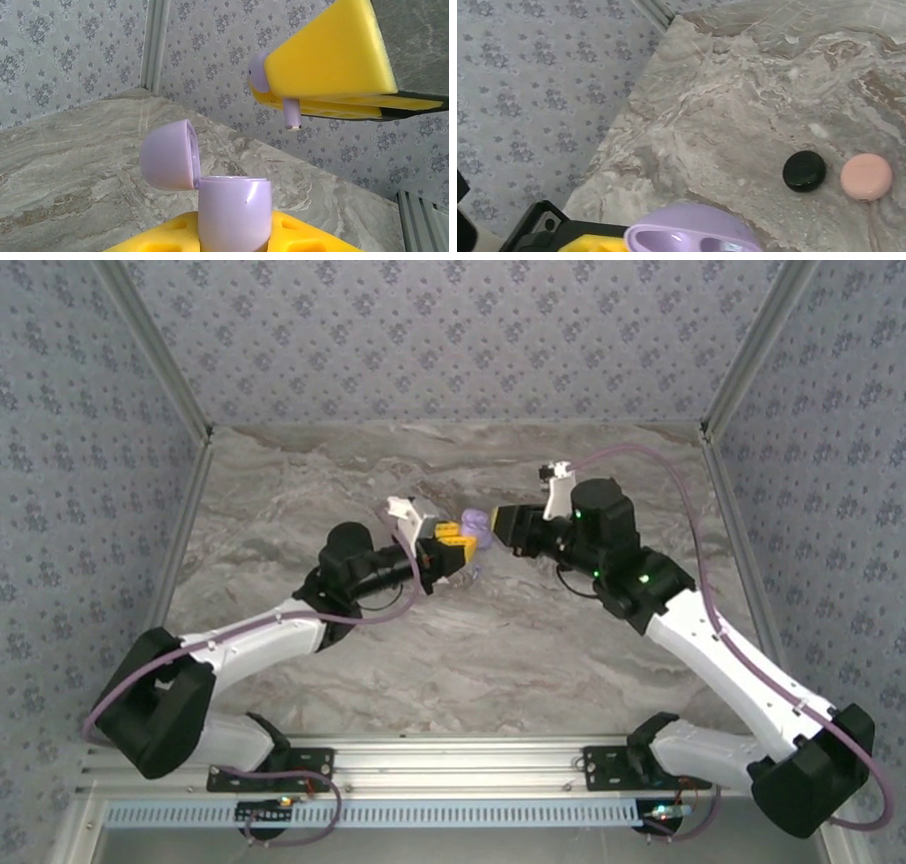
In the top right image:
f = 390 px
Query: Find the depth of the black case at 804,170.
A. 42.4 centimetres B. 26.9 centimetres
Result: A
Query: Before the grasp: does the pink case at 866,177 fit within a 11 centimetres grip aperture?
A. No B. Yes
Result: B
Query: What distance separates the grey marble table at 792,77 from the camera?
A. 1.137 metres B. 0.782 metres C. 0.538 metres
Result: C
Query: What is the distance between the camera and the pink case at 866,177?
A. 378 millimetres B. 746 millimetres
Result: A
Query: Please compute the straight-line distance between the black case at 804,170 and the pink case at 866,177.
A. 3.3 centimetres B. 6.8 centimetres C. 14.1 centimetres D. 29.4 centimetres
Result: B
